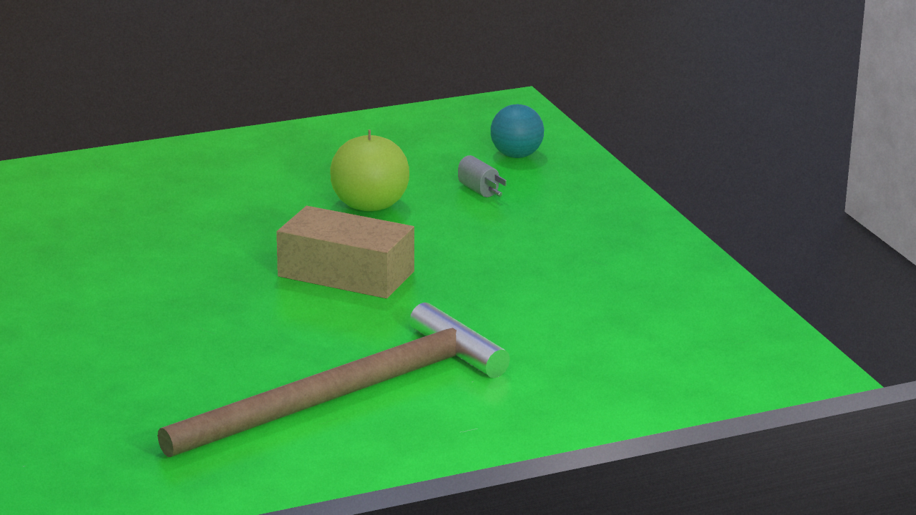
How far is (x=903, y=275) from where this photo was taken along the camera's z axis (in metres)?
3.638

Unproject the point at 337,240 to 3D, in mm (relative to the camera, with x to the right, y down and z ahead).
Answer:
(-111, -16, 2064)

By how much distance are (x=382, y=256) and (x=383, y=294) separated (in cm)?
3.9

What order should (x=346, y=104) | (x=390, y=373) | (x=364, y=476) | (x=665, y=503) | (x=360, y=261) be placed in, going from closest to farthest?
(x=665, y=503)
(x=364, y=476)
(x=390, y=373)
(x=360, y=261)
(x=346, y=104)

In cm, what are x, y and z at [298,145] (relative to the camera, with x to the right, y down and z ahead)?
(-17.0, -12.0, 238.6)

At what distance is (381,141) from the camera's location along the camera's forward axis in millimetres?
2216

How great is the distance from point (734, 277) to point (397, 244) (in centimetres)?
32.3

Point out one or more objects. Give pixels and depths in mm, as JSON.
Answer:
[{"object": "box", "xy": [346, 252], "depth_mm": 2061}, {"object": "plug", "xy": [479, 177], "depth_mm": 2258}]

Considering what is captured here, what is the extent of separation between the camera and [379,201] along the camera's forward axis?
2207mm

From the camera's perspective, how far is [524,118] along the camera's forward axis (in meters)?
2.330

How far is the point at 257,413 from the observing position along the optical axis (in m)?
1.837

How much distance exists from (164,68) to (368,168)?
2307 millimetres

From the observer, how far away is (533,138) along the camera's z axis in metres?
2.334

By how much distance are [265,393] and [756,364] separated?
0.436 metres

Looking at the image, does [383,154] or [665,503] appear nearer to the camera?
[665,503]

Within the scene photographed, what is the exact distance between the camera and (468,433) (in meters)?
1.847

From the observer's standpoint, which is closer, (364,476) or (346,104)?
(364,476)

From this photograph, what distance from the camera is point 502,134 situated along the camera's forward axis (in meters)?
2.332
